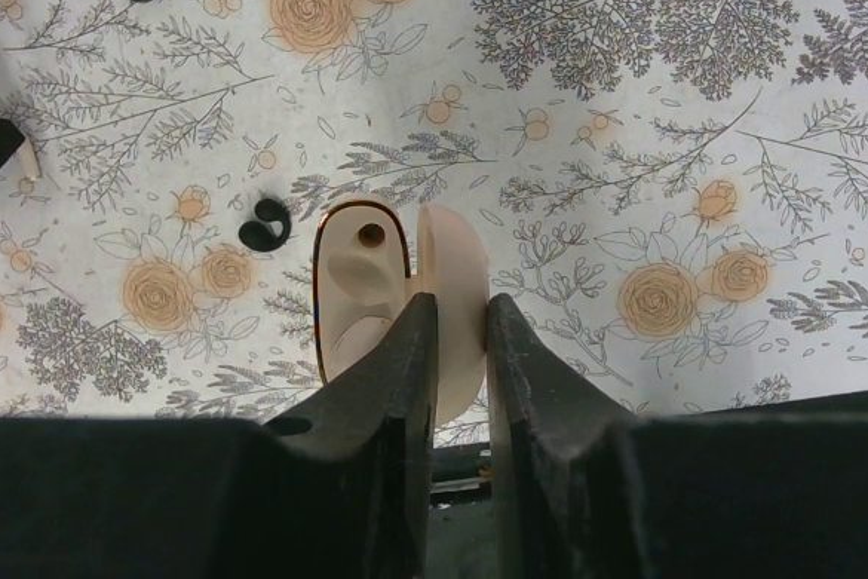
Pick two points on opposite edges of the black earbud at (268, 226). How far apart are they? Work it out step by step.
Physical size ≈ 2.7 cm
Endpoints: (253, 249), (283, 205)
Size in the image = √((283 - 253)² + (249 - 205)²) = 53 px
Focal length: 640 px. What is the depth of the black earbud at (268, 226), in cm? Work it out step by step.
Distance from the camera = focal length · physical size / size in the image = 640 · 2.7 / 53 = 32.6 cm
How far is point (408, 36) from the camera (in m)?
0.302
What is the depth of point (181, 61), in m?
0.313
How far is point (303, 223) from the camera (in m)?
0.326
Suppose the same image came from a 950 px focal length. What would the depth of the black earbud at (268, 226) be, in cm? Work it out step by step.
Distance from the camera = focal length · physical size / size in the image = 950 · 2.7 / 53 = 48.4 cm
